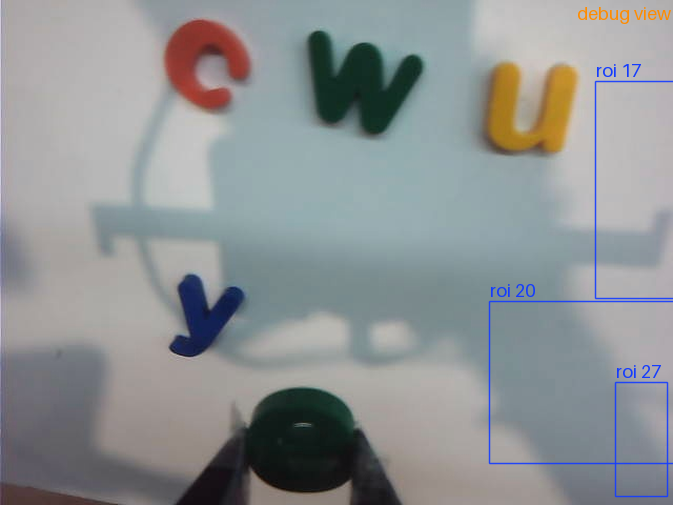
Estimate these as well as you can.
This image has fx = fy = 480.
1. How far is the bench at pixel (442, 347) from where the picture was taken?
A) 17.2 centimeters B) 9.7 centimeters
A
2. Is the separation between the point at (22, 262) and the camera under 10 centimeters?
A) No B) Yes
A
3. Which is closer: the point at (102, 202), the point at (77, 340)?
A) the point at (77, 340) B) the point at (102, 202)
B
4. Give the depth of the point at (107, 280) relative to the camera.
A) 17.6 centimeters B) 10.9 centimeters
A
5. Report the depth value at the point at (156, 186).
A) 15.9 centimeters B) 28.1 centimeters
A
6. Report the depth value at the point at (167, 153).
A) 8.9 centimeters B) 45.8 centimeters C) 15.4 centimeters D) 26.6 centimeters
C
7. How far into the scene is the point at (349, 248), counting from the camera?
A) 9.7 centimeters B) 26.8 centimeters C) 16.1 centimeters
C
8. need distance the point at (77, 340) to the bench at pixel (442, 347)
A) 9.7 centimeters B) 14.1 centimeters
B
